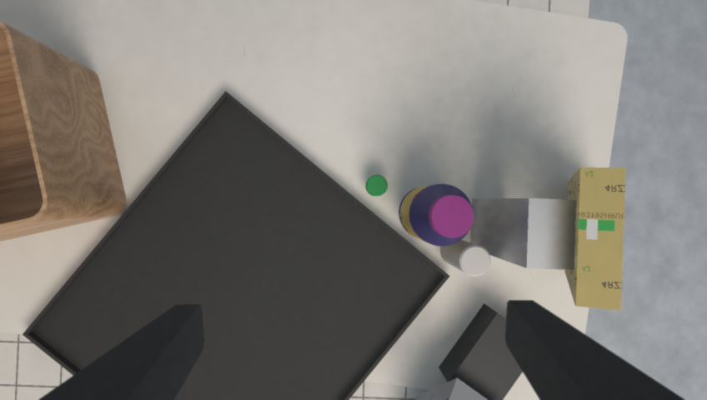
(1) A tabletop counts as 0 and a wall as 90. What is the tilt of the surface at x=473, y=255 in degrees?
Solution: 0°.
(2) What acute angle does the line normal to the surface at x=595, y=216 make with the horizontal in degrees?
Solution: 68°.
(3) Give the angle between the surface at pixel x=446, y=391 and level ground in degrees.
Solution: 90°.
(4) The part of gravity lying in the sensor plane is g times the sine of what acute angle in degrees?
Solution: 2°.
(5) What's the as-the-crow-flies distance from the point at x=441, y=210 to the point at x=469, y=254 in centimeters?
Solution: 6.1 centimetres.
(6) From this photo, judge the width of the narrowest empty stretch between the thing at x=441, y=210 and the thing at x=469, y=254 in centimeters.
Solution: 0.8 centimetres.
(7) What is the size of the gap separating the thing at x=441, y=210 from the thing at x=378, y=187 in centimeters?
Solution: 1.8 centimetres.
